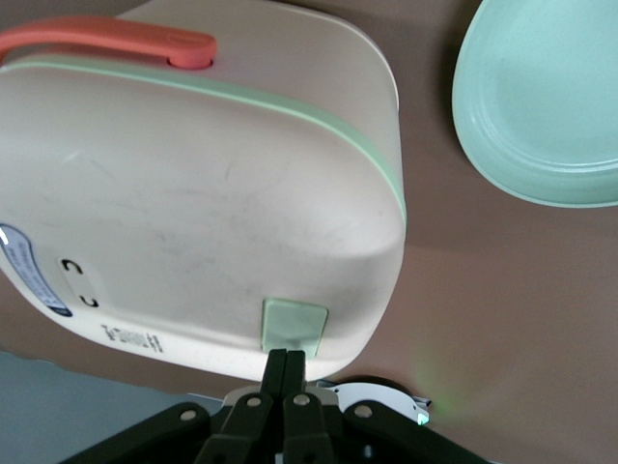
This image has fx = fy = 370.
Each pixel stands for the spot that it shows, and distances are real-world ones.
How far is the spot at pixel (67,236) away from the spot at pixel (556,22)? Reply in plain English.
Straight-line distance, the spot at pixel (67,236) to the spot at pixel (556,22): 0.273 meters.
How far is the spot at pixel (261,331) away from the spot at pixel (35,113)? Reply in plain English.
Straight-line distance, the spot at pixel (261,331) to the spot at pixel (35,113): 0.112 meters.
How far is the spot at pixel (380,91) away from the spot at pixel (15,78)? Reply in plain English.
Straight-line distance, the spot at pixel (380,91) to the spot at pixel (15,78): 0.145 meters.
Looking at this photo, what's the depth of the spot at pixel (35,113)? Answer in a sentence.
The scene depth at the spot at pixel (35,113) is 0.117 meters.
